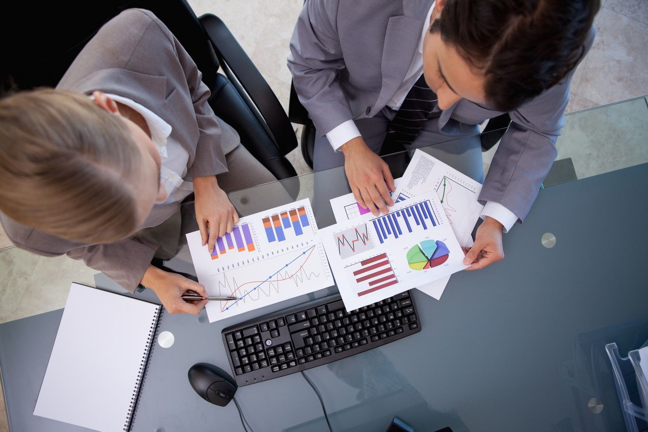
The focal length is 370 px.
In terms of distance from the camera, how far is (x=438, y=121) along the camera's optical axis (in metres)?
0.98

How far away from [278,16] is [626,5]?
1645 mm

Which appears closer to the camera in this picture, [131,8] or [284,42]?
[131,8]

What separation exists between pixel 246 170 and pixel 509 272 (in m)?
0.75

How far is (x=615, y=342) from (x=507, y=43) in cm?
81

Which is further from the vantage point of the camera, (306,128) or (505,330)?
(306,128)

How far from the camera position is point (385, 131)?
1176mm

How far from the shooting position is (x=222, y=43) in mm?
932

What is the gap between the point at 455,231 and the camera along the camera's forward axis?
2.99 feet

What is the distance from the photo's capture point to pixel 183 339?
33.8 inches

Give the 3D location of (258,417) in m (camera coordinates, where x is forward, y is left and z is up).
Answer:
(0.83, 0.15, -0.46)

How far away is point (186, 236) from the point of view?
88cm

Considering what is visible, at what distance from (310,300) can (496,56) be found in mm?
625

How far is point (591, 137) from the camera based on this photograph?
38.4 inches

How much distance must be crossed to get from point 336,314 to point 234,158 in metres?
0.51

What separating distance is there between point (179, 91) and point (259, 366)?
63cm

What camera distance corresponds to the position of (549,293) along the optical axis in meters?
0.90

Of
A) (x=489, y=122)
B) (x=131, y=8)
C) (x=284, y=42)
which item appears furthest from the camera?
(x=284, y=42)

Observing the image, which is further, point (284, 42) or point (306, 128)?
point (284, 42)

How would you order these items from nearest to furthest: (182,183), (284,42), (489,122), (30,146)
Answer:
(30,146) → (182,183) → (489,122) → (284,42)

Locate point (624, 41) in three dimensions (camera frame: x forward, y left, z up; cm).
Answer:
(171, -141, 82)

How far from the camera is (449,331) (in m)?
0.88

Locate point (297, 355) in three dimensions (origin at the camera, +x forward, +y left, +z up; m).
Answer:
(0.84, 0.06, -0.32)
